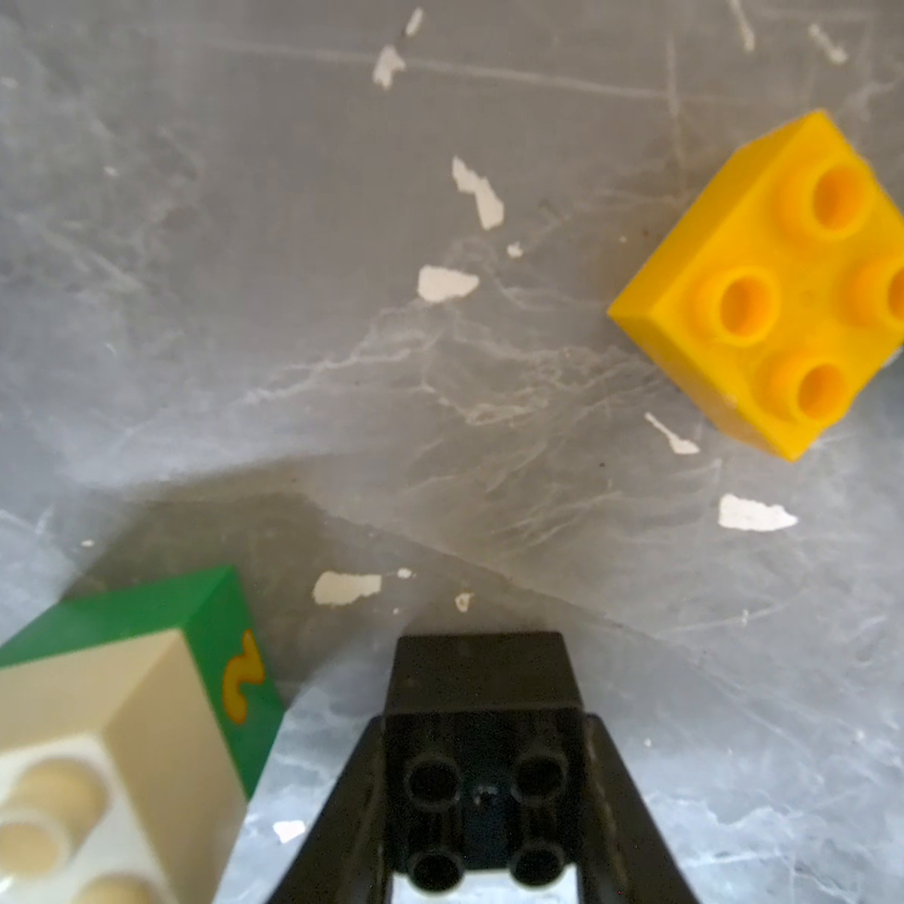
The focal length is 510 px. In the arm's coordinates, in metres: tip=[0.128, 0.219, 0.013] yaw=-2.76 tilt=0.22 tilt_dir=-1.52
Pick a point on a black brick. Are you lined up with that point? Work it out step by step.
Black brick: at (481, 673)
Spot straight below the gripper: (480, 741)
Gap right in the image ≈ -0.001 m
Gap up in the image ≈ 0.017 m
Image right, in the arm's axes = (cos(yaw), sin(yaw)) = (cos(-2.76), sin(-2.76)) = (-0.928, -0.372)
Image up, in the arm's axes = (-sin(yaw), cos(yaw)) = (0.372, -0.928)
Move = gap right × image right + gap up × image up = -0.001 × (-0.928, -0.372) + 0.017 × (0.372, -0.928) = (0.007, -0.015) m
New position = tip + move = (0.128, 0.219) + (0.007, -0.015) = (0.135, 0.204) m
Length of the move = √(0.007² + (-0.015)²) = 0.017 m
Lined up (within 0.02 m)? 0.017 < 0.02, so yes
